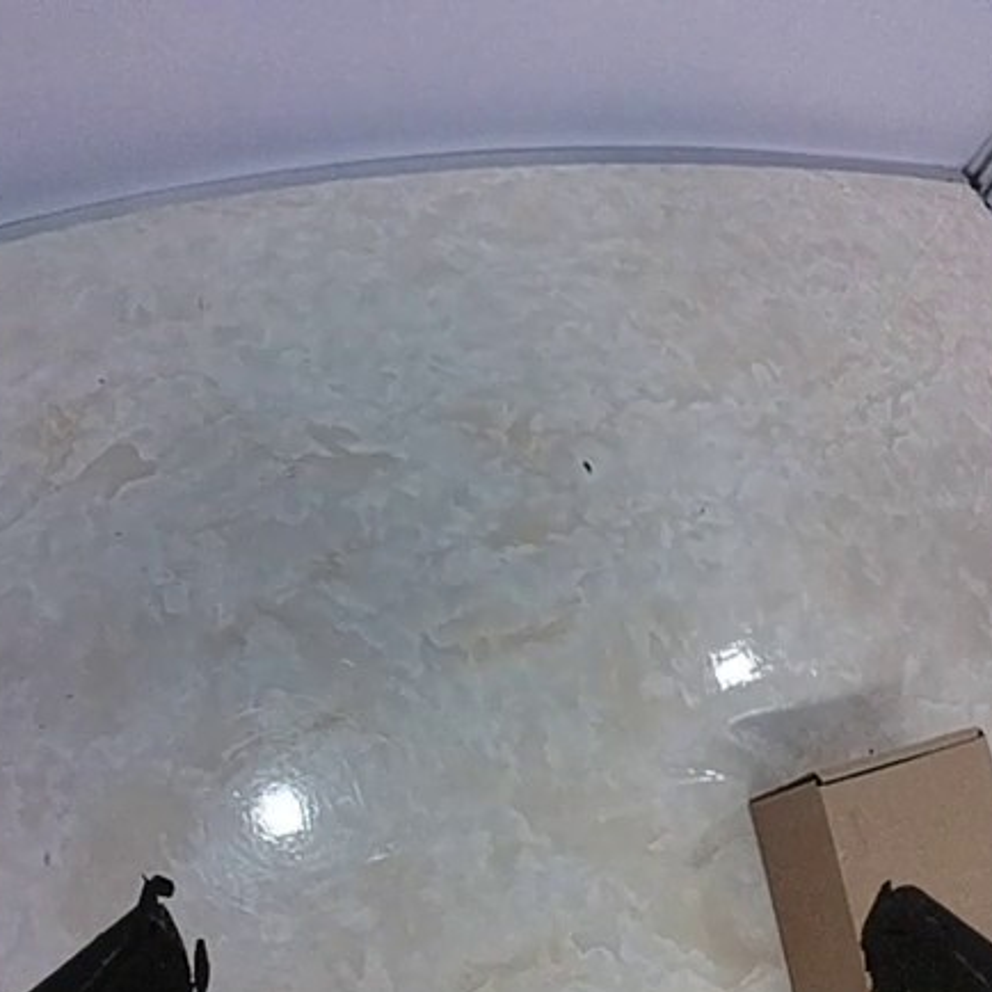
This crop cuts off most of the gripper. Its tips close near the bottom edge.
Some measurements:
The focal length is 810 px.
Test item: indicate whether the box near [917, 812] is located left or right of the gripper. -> I'm going with right.
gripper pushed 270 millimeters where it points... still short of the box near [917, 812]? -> no
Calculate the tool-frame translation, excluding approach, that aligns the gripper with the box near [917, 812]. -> The gripper should go 172 millimeters to the right and 149 millimeters down.
